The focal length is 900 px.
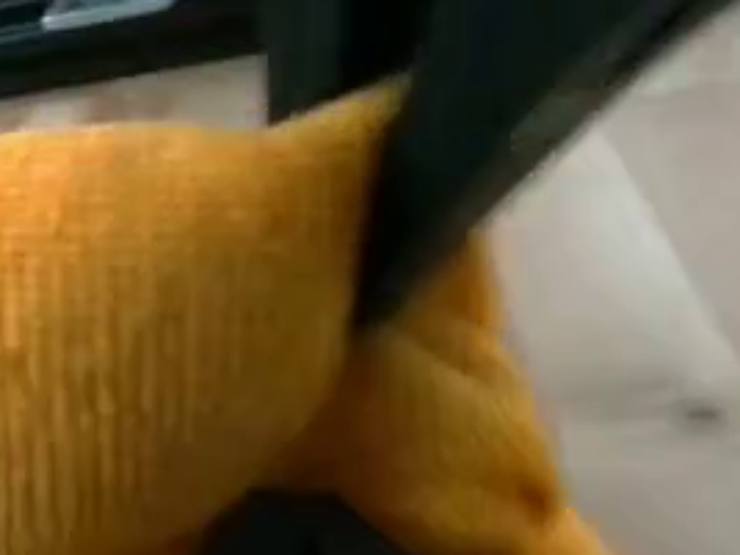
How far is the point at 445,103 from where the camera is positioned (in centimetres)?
8.1

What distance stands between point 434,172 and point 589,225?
13.4 cm

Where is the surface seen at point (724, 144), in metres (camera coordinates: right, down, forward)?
(0.082, -0.031, 0.234)

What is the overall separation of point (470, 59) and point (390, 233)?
0.063 ft

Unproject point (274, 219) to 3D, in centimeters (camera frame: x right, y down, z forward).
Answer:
(-0.9, -0.5, 8.0)

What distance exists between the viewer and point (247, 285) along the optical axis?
0.257 ft

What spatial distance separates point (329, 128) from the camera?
86 mm

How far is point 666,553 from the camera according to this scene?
0.439ft

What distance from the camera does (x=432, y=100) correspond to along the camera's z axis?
0.081 metres

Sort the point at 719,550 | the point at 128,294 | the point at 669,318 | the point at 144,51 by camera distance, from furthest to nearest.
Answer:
the point at 144,51
the point at 669,318
the point at 719,550
the point at 128,294

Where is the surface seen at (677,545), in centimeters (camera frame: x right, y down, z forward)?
(4.4, 3.9, 13.5)

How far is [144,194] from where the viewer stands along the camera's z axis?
0.077 metres

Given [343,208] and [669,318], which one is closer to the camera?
[343,208]

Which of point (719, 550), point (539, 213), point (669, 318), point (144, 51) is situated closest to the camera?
point (719, 550)

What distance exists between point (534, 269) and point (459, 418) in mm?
103

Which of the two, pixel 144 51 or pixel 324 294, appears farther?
pixel 144 51

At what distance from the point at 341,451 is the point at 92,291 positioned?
0.118 ft

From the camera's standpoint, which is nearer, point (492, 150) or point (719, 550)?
point (492, 150)

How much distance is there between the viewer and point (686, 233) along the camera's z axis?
0.668ft

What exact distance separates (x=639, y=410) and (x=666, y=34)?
0.329 feet

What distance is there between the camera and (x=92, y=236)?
0.074m

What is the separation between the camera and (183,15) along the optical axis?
1.040ft

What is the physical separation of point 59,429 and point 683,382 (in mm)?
122
